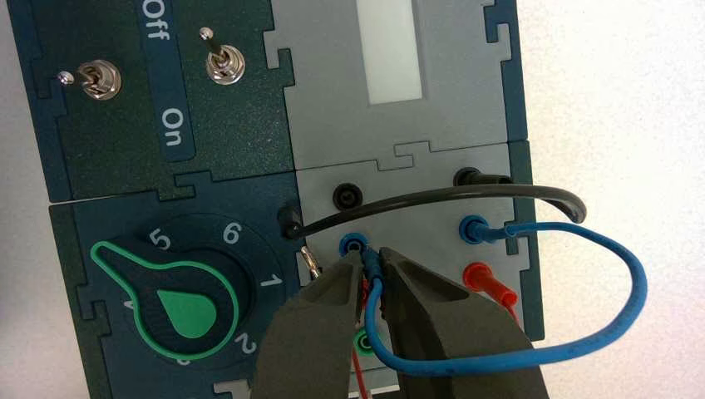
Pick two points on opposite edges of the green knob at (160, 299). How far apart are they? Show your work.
Physical size ≈ 3.6 cm
Opposite edges: (150, 346), (169, 261)
Size in pixels = √((169 - 150)² + (346 - 261)²) = 87 px
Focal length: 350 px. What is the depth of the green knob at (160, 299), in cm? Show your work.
Distance = focal length × physical size / size in pixels = 350 × 3.6 / 87 = 14.5 cm
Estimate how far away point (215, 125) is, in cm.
15.5
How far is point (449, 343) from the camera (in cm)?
7.1
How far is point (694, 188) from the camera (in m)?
0.262
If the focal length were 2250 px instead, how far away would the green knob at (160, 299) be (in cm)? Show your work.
Distance = focal length × physical size / size in pixels = 2250 × 3.6 / 87 = 93.1 cm
